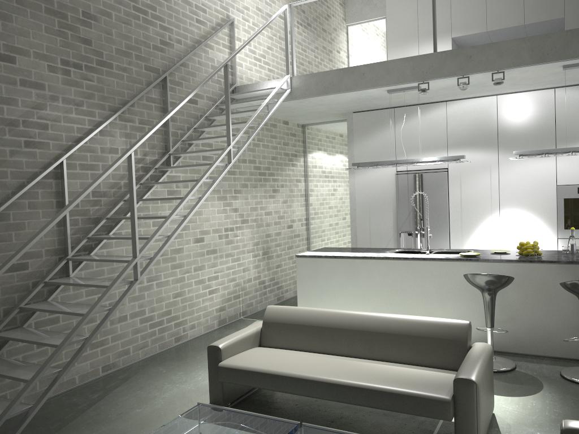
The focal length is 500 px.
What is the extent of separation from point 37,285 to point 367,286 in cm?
346

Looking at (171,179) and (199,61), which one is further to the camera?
(199,61)

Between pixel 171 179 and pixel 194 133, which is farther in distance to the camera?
pixel 194 133

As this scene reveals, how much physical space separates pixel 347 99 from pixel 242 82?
1589 millimetres

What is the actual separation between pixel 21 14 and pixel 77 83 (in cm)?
73

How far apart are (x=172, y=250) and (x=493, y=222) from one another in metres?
4.36

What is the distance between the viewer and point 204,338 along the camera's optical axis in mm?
6226

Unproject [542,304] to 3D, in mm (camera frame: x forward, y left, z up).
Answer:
(5004, -2525, -872)

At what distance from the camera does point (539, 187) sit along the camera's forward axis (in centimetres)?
666

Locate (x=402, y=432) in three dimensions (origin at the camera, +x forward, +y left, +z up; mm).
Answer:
(3580, -809, -1536)

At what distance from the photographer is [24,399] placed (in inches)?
168

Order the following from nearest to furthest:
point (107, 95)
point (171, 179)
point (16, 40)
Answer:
point (16, 40)
point (107, 95)
point (171, 179)

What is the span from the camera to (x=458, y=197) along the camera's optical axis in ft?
23.5

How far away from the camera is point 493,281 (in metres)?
4.63

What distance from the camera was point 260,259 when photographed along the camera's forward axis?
7660mm

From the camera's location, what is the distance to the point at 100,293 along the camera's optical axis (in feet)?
16.4

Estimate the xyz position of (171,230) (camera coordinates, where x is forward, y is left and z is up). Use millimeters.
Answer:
(5905, 1395, -163)

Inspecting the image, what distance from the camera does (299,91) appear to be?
6597 mm

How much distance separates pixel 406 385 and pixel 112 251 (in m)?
3.24

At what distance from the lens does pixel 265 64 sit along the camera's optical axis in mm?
7870

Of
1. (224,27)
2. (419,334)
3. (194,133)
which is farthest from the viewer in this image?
(224,27)

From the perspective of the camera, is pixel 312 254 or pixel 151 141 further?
pixel 312 254

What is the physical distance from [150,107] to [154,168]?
69 cm
